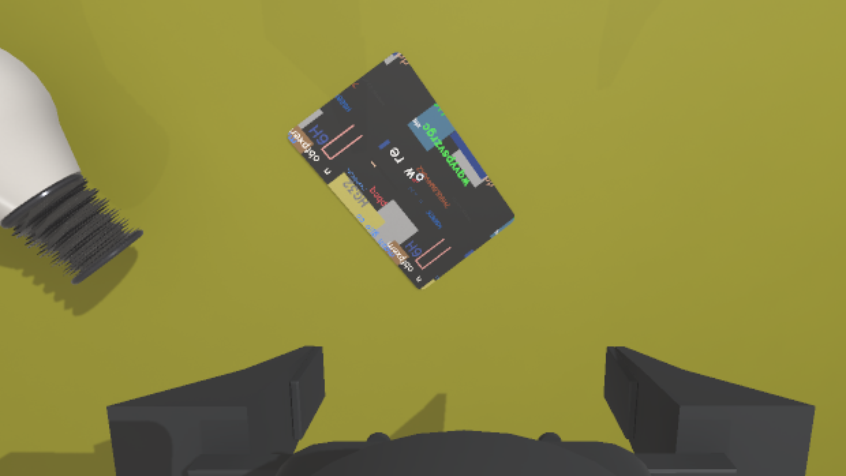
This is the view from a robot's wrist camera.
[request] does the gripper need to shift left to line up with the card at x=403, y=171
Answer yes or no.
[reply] Yes.
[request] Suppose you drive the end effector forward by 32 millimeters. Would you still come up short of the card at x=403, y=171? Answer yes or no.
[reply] Yes.
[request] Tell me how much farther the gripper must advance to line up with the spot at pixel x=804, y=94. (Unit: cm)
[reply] 10.5 centimeters more.
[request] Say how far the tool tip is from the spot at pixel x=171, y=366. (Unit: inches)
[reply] The fingertips are 5.2 inches from the spot at pixel x=171, y=366.
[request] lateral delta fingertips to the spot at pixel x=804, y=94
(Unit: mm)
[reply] It comes to 164 millimeters to the right.
